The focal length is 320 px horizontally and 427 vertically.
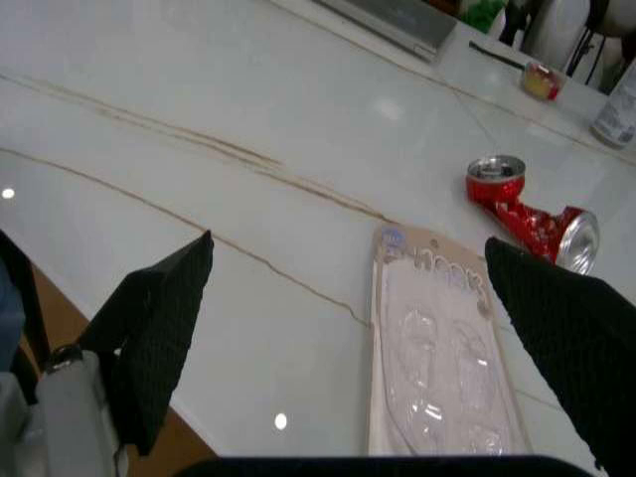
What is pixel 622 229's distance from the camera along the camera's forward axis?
37.7 cm

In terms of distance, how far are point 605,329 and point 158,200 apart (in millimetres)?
278

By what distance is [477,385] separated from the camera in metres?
0.223

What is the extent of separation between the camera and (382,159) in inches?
14.13

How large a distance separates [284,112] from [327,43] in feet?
0.583

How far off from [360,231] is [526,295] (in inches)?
7.77

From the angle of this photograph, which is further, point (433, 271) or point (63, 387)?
point (433, 271)

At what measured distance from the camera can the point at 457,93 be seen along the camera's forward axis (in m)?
0.486

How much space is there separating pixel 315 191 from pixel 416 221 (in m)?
0.102

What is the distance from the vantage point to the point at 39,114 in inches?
11.47

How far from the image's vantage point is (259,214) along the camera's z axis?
11.02 inches

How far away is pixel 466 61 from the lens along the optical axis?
0.567m

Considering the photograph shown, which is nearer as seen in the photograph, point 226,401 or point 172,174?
point 226,401

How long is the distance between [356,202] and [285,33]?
282mm

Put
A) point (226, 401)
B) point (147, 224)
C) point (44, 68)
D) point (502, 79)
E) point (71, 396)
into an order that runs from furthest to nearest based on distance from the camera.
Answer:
point (502, 79) > point (44, 68) > point (147, 224) > point (226, 401) > point (71, 396)

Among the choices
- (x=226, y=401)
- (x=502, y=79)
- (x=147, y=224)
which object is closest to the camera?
(x=226, y=401)

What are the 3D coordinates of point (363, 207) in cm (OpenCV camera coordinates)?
(4.8, -2.3, 31.0)

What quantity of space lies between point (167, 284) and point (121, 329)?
0.59 inches

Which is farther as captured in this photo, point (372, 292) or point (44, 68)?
point (44, 68)

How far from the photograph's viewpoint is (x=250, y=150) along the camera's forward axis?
32.3 cm

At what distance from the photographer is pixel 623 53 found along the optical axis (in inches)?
28.84

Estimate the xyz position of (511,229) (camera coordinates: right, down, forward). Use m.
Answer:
(0.199, -0.008, 0.321)

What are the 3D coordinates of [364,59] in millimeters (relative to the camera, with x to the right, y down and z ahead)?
(77, -206, 489)
